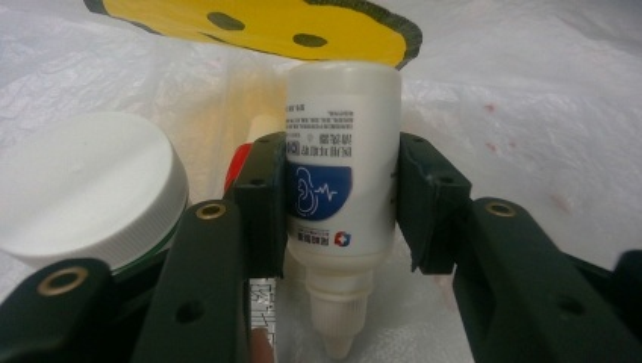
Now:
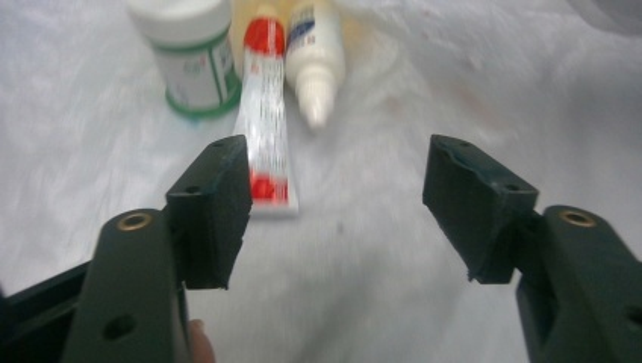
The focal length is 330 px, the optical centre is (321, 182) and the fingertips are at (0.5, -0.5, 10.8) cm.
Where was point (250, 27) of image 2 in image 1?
[239, 158]
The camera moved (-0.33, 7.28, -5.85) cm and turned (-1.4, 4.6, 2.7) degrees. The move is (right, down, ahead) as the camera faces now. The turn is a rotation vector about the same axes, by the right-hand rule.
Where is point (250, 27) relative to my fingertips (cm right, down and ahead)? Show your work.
In image 1: (239, 158)
Lens distortion: small
Corrected for the turn = (239, 158) rotated by (1.4, -4.6, -2.7) degrees = (209, 154)
Disparity in y = 154 - 27 = 127 px
Pixels from centre = 154 - 182 = -28 px
Depth = (focal length * move down - pixels from centre * move ahead) / disparity = (330 * 7.28 - (-28) * (-5.85)) / 127 = (2402.4 - 163.8) / 127 = 2238.6 / 127 = 17.6 cm
Right of the camera = (x - centre x) * depth / focal length = (250 - 321) * 17.6 / 330 = -3.8 cm
Down from the camera = (y - centre y) * depth / focal length = (27 - 182) * 17.6 / 330 = -8.3 cm
Offset = (right, down, depth) - fingertips = (-3.8, -8.3, 17.6) - (0.5, -0.5, 10.8) = (-4.3, -7.8, 6.8) cm
Would closing now pinch that exact spot? no
